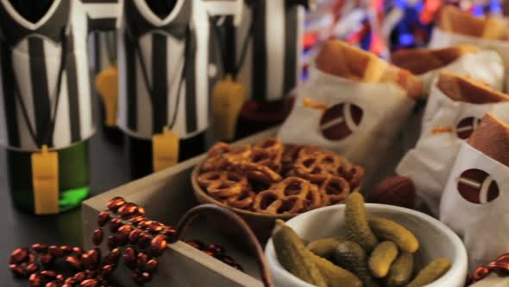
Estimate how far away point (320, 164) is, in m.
0.720
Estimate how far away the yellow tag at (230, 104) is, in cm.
91.1
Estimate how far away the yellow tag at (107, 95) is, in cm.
93.4
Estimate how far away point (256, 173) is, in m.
0.693
